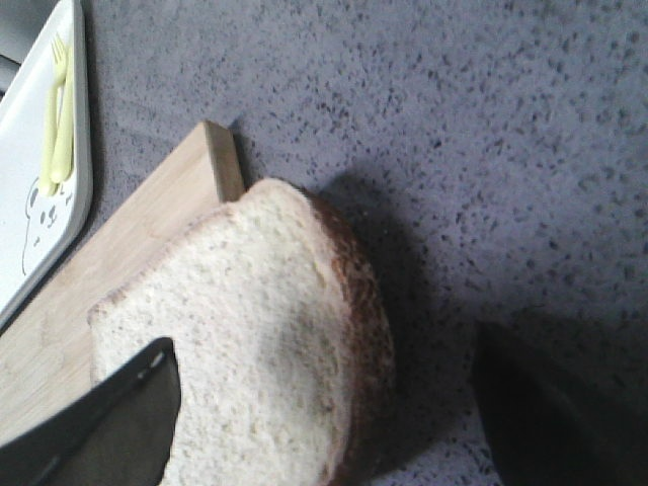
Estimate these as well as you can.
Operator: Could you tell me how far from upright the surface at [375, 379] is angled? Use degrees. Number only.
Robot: 3
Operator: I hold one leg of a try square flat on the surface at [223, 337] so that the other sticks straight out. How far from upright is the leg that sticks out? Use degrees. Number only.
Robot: 1
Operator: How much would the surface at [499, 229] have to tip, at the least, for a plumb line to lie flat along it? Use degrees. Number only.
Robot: 90
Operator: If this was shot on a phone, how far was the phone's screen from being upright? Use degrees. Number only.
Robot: 46
